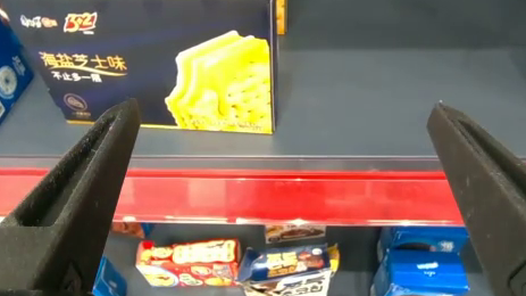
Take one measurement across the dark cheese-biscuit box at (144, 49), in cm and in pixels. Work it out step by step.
Real size: about 15.8 cm
Opposite edges: (25, 48), (276, 52)
Size in pixels = sqrt((276 - 25)^2 + (52 - 48)^2) = 251 px
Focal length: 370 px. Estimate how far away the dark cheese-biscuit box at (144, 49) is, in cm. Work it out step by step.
Depth = focal length * real size / size in pixels = 370 * 15.8 / 251 = 23.3 cm
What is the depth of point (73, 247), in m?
0.078
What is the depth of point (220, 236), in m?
0.606
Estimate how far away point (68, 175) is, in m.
0.091
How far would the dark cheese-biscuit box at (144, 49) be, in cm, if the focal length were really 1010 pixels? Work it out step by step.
Depth = focal length * real size / size in pixels = 1010 * 15.8 / 251 = 63.6 cm
